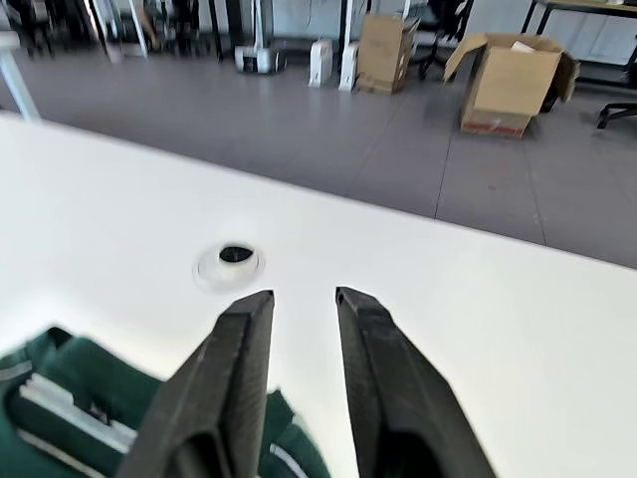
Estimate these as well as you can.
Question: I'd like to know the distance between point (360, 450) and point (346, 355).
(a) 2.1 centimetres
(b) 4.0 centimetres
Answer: a

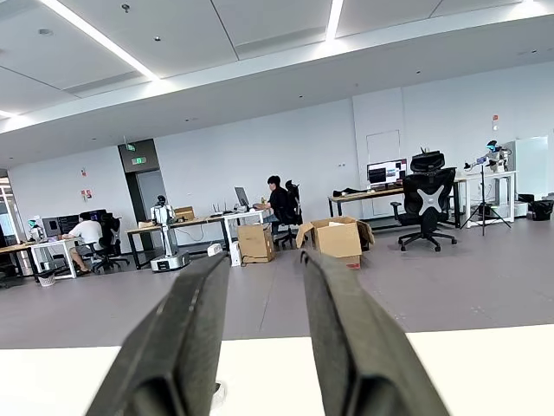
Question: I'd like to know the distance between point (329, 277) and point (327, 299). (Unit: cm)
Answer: 0.7 centimetres

